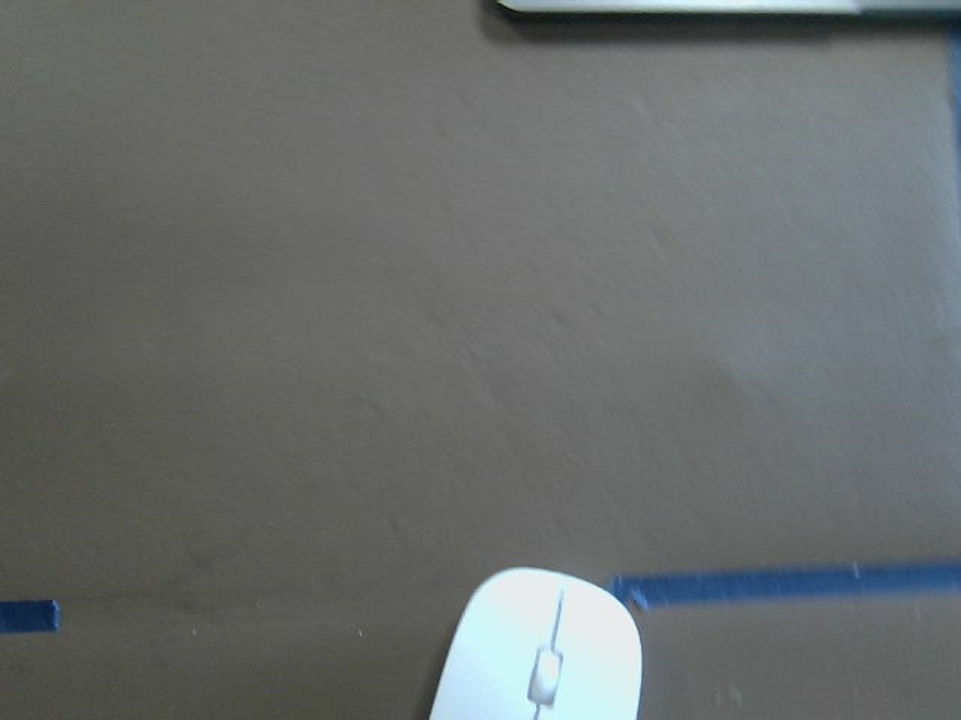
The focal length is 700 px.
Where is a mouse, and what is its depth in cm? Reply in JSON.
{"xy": [545, 645], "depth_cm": 21.5}
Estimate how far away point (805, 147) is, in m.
0.24
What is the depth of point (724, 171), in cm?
24.3
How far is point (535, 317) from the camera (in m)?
0.24
